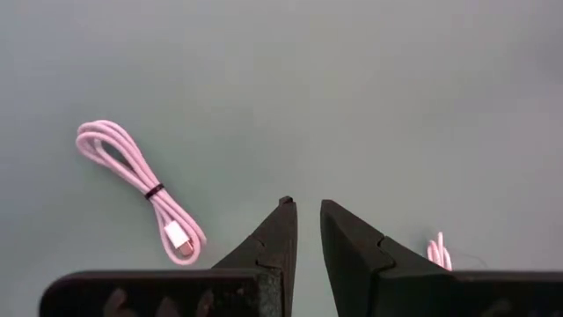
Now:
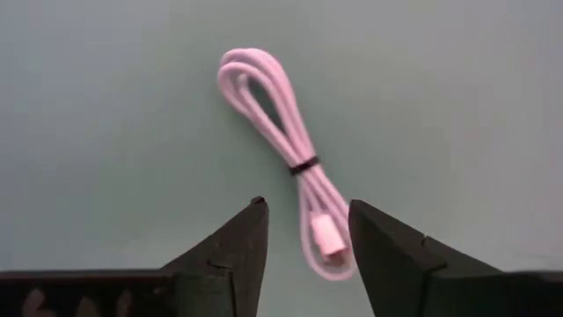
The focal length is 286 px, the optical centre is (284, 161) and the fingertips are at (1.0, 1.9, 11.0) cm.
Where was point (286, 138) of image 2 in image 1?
[135, 175]
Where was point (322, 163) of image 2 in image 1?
[166, 188]
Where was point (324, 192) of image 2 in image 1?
[170, 207]
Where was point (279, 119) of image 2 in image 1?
[128, 164]
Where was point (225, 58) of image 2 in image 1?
[80, 130]
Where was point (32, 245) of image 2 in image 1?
out of view
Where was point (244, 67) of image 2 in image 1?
[95, 134]
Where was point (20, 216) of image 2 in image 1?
out of view
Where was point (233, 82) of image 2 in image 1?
[90, 144]
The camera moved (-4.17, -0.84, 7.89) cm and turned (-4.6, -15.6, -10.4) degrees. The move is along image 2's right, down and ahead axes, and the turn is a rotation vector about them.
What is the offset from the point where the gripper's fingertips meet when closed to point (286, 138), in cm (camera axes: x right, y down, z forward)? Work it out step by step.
Match in image 1: (135, 175)
Lens distortion: small
Corrected for the turn = (135, 175) rotated by (4.6, 15.6, 10.4) degrees = (225, 134)
Shift in x = 225 - 286 = -61 px
Pixels from centre = 225 - 284 = -59 px
Depth = (focal length · move right - pixels from centre · move ahead) / shift = (286 · (-4.17) - (-59) · 7.89) / (-61) = (-1192.62 - (-465.51)) / (-61) = -727.11 / (-61) = 11.9 cm
Right of the camera = (x - centre x) · depth / focal length = (286 - 284) · 11.9 / 286 = 0.1 cm
Down from the camera = (y - centre y) · depth / focal length = (138 - 161) · 11.9 / 286 = -1.0 cm
From the fingertips = (right, down, depth) - fingertips = (0.1, -1.0, 11.9) - (1.0, 1.9, 11.0) = (-0.9, -2.9, 0.9) cm
Between the fingers? no
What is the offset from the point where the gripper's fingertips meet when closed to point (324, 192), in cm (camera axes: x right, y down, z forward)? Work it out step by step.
Match in image 1: (170, 207)
Lens distortion: small
Corrected for the turn = (170, 207) rotated by (4.6, 15.6, 10.4) degrees = (250, 168)
Shift in x = 250 - 324 = -74 px
Pixels from centre = 250 - 284 = -34 px
Depth = (focal length · move right - pixels from centre · move ahead) / shift = (286 · (-4.17) - (-34) · 7.89) / (-74) = (-1192.62 - (-268.26)) / (-74) = -924.36 / (-74) = 12.5 cm
Right of the camera = (x - centre x) · depth / focal length = (324 - 284) · 12.5 / 286 = 1.7 cm
Down from the camera = (y - centre y) · depth / focal length = (192 - 161) · 12.5 / 286 = 1.4 cm
From the fingertips = (right, down, depth) - fingertips = (1.7, 1.4, 12.5) - (1.0, 1.9, 11.0) = (0.7, -0.5, 1.5) cm
Between the fingers? no
